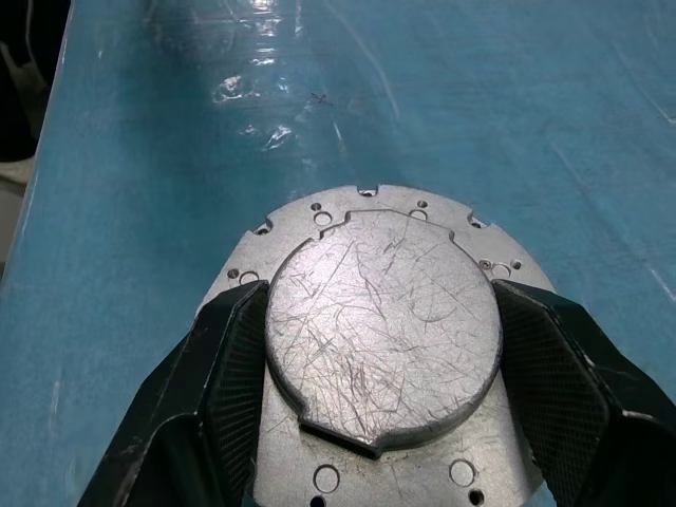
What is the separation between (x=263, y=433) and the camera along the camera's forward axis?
3.22 inches

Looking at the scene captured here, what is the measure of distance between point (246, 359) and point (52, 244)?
0.127 m

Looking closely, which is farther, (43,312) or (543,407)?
(43,312)

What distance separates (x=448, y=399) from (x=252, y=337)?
4.0 cm

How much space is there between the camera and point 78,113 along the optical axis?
0.666 feet

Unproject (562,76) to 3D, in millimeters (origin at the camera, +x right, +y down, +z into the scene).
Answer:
(132, -103, 237)

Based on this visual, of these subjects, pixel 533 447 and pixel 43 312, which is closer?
pixel 533 447

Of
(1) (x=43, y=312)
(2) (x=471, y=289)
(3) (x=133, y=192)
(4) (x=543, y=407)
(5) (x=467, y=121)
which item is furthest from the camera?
(5) (x=467, y=121)

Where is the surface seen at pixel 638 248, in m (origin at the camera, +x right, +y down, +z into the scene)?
(0.126, -0.003, 0.170)

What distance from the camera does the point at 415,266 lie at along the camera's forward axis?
0.328ft

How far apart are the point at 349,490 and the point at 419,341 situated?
32 millimetres

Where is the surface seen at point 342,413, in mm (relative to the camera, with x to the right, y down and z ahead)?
(2, 30, 79)

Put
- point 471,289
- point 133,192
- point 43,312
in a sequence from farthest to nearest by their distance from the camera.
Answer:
point 133,192, point 43,312, point 471,289

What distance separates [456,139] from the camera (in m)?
0.203

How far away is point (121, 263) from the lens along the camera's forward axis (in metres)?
0.158

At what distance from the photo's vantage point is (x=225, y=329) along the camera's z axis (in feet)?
0.244

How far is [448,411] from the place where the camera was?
0.080 m

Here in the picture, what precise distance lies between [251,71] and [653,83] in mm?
229

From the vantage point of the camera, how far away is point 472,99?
22.1 centimetres

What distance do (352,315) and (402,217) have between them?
0.032m

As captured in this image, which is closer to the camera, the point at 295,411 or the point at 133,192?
the point at 295,411

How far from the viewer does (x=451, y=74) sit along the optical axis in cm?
23.3

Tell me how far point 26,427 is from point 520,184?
0.678 feet
